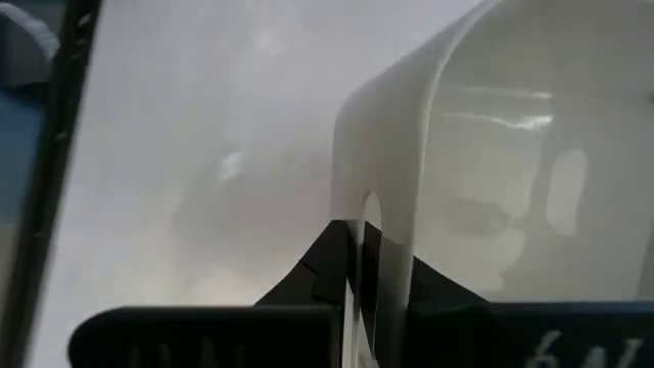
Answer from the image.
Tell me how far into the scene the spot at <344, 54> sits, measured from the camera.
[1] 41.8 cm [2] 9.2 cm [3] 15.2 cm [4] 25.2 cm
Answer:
[4]
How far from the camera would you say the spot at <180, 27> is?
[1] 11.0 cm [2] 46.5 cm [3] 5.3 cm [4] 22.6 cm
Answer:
[4]
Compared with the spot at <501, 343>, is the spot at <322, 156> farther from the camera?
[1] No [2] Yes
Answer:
[2]
